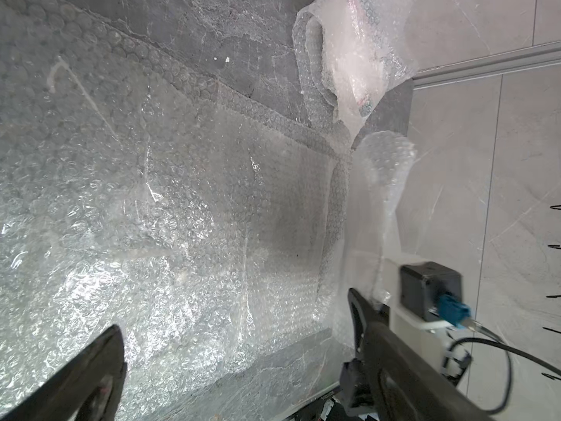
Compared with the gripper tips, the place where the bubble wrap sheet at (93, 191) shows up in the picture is higher.
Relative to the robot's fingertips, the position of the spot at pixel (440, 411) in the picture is lower.
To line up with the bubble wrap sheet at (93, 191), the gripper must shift left.
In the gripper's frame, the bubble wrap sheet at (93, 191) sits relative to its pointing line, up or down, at 0.2 in up.
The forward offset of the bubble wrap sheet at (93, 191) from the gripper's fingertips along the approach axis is 4.5 in.
